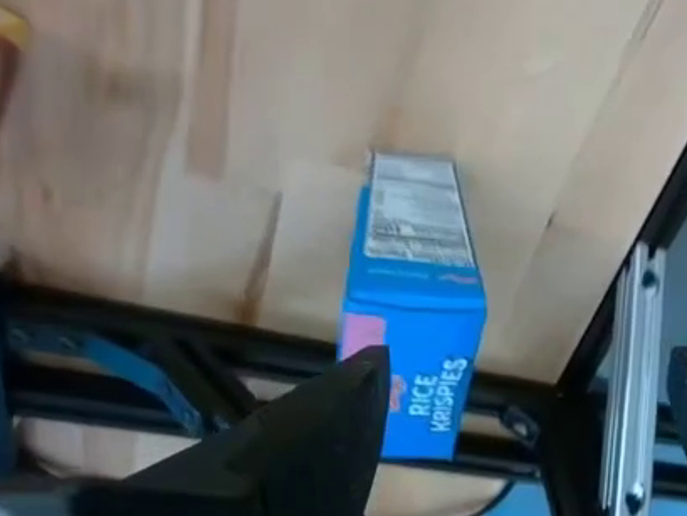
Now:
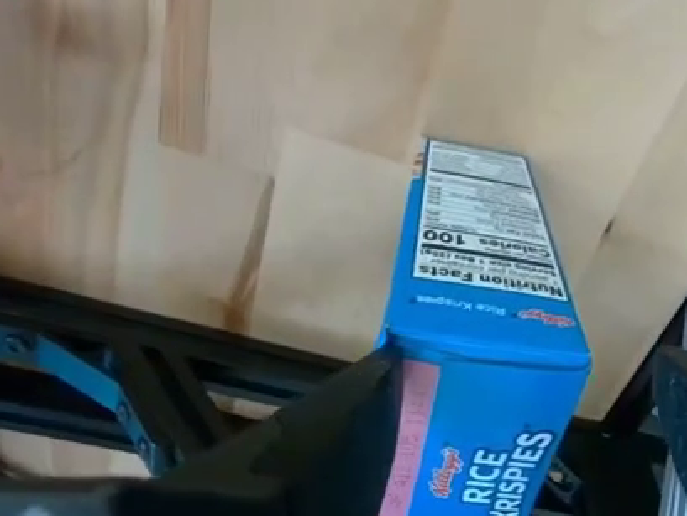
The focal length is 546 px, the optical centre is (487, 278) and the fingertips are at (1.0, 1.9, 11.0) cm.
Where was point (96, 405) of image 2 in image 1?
[138, 390]
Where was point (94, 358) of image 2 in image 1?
[138, 350]
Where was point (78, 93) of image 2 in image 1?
[121, 135]
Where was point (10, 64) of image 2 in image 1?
[67, 114]
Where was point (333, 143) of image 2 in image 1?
[330, 166]
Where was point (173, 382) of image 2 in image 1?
[205, 367]
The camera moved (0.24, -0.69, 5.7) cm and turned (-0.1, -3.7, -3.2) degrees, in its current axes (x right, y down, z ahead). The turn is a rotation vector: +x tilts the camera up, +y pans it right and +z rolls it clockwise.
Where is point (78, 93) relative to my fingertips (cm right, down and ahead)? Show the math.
Match in image 1: (121, 135)
Lens distortion: small
With the camera's turn undone = (121, 135) rotated by (0.1, 3.7, 3.2) degrees = (178, 121)
Parallax in x = 178 - 78 = 100 px
Pixels from centre = 178 - 487 = -309 px
Depth = (focal length * move right - pixels from centre * move ahead) / parallax = (546 * 0.24 - (-309) * 5.7) / 100 = (131.04 - (-1761.3)) / 100 = 1892.34 / 100 = 18.9 cm
Right of the camera ~ -14.4 cm
Down from the camera ~ -6.5 cm
Offset = (right, down, depth) - fingertips = (-14.4, -6.5, 18.9) - (1.0, 1.9, 11.0) = (-15.4, -8.4, 7.9) cm
If I closed now, would that point be between the fingertips? no
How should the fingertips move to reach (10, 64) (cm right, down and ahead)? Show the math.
Match in image 1: (67, 114)
Lens distortion: small
With the camera's turn undone = (67, 114) rotated by (0.1, 3.7, 3.2) degrees = (130, 99)
Parallax in x = 130 - 10 = 120 px
Pixels from centre = 130 - 487 = -357 px
Depth = (focal length * move right - pixels from centre * move ahead) / parallax = (546 * 0.24 - (-357) * 5.7) / 120 = (131.04 - (-2034.9)) / 120 = 2165.94 / 120 = 18.0 cm
Right of the camera ~ -15.9 cm
Down from the camera ~ -7.2 cm
Offset = (right, down, depth) - fingertips = (-15.9, -7.2, 18.0) - (1.0, 1.9, 11.0) = (-16.9, -9.1, 7.0) cm
If I closed now, would that point be between the fingertips? no
